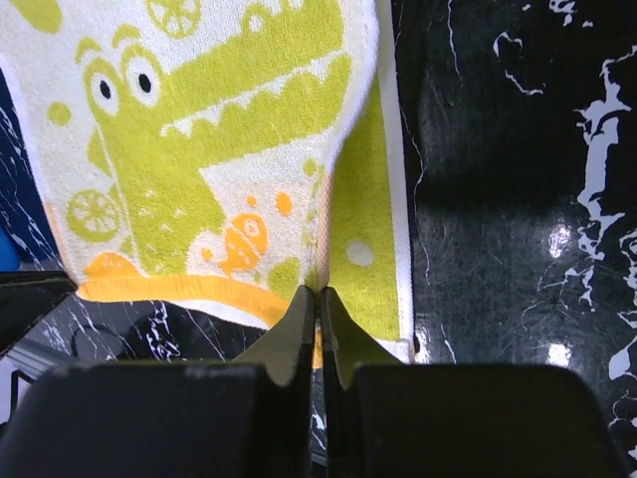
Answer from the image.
deeper of the point at [220, 350] and the point at [619, 148]	point at [220, 350]
distance camera to the point at [610, 92] (centimeters)	12
the point at [522, 347] camera depth (centimeters)	17
the point at [202, 152] camera range (centimeters)	20
range to the point at [509, 86] (centimeters)	13
depth to the point at [294, 206] (centimeters)	19
